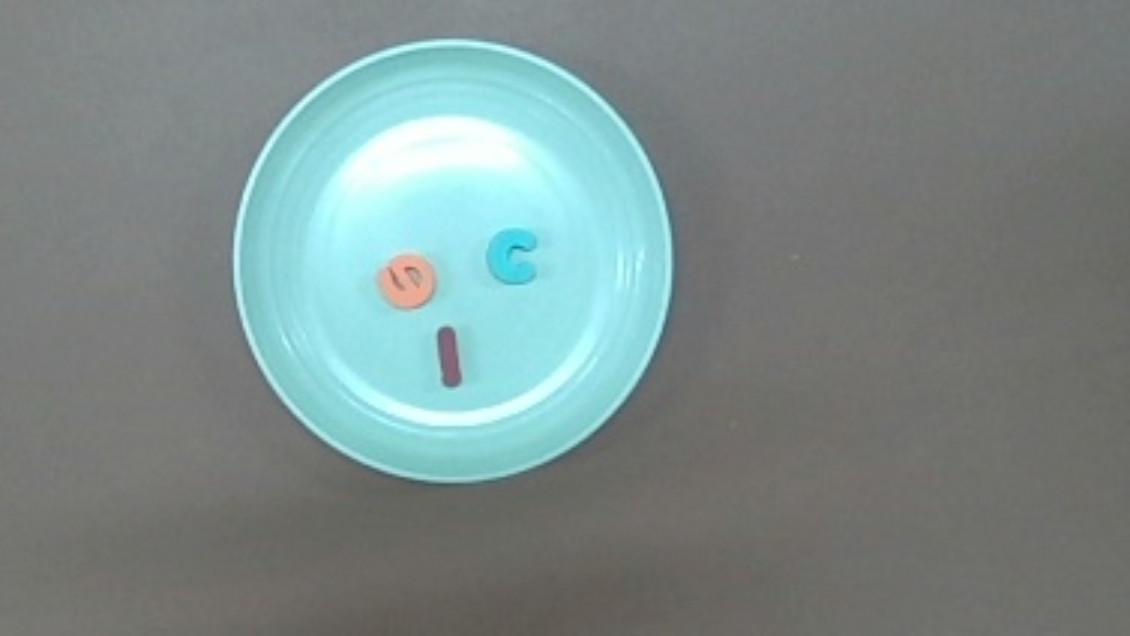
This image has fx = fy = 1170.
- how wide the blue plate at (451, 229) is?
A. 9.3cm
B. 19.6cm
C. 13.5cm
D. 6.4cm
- B
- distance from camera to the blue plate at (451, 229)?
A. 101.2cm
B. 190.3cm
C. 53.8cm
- C
